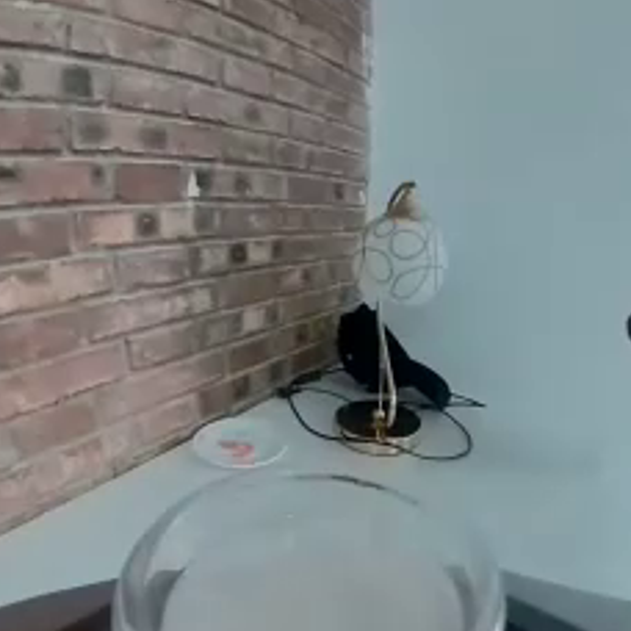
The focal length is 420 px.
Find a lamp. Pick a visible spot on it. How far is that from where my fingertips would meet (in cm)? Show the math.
Where the fingertips would meet: pixel (338, 563), depth ~ 11.0 cm
Lamp: pixel (399, 269), depth ~ 50.5 cm
Ahead = object depth - fingertip depth = 50.5 - 11.0 = 39.5 cm
Right of the fingertips ~ 10.4 cm
Down from the fingertips ~ -18.2 cm
Straight-line distance = sqrt(ahead**2 + right**2 + down**2) = sqrt(39.5**2 + 10.4**2 + (-18.2)**2) = 44.7 cm
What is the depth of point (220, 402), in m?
0.72
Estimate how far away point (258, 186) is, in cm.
67.2
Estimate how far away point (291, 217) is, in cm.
76.3
